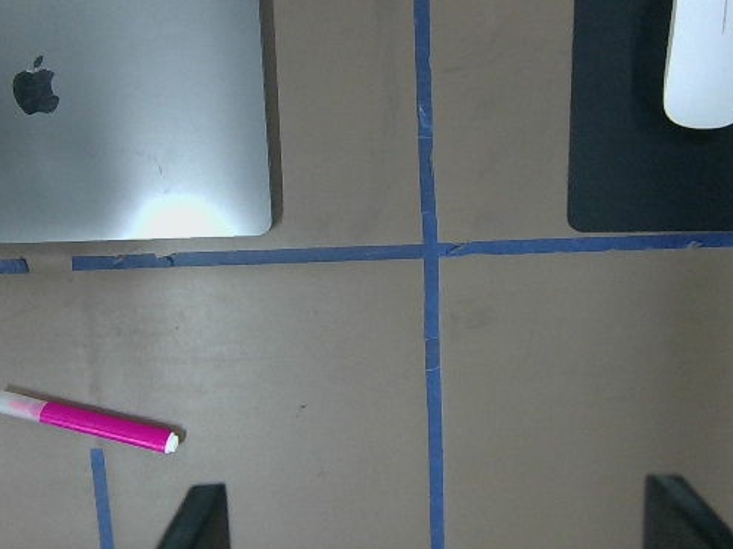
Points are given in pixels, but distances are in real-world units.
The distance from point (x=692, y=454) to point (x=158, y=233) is 40.3 centimeters.
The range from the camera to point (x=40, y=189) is 46.3 centimeters.
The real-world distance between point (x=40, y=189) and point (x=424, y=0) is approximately 28.5 centimeters.
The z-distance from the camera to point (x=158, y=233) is 46.6 centimeters.
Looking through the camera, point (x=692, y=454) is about 48.0 centimeters away.
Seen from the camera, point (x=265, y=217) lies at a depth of 45.8 centimeters.
